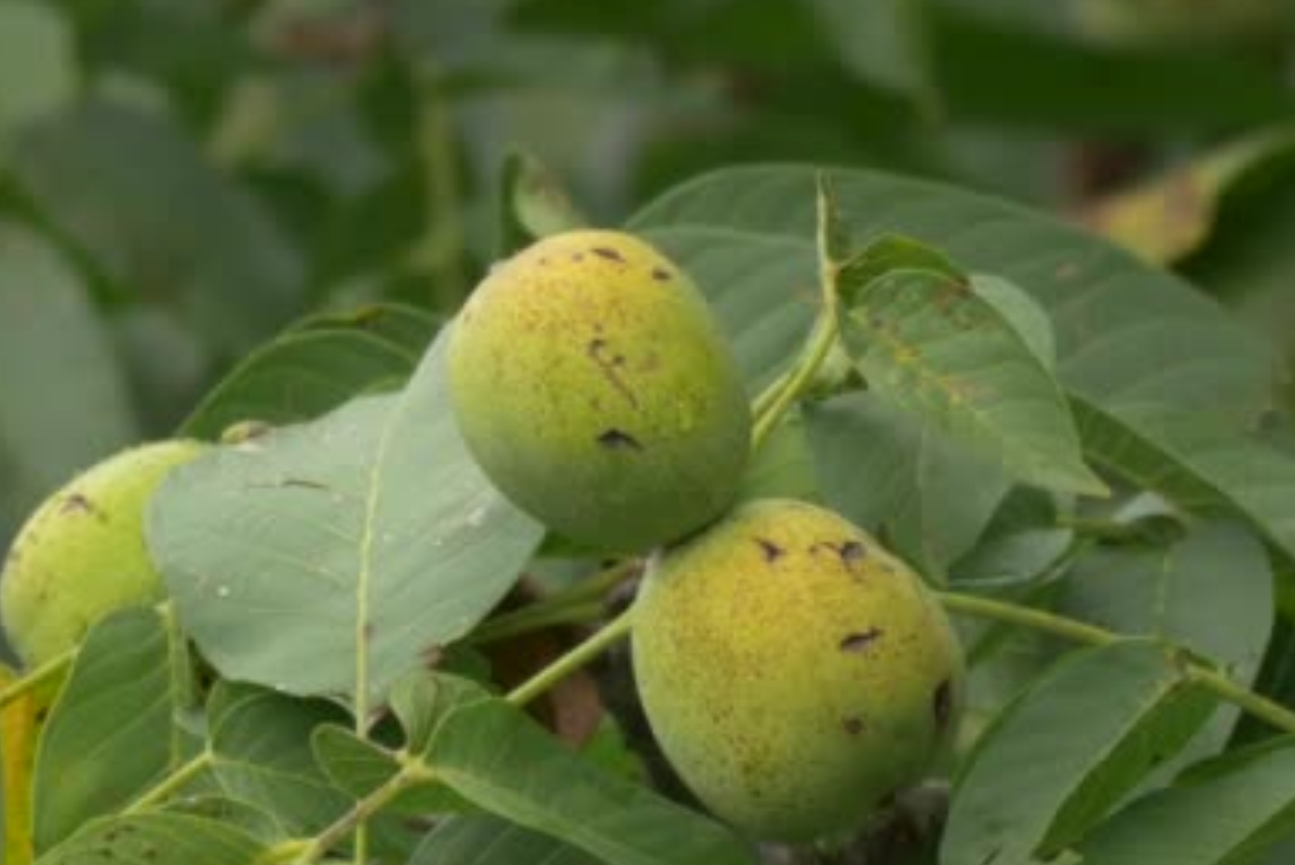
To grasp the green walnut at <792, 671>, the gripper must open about 4 centimeters.
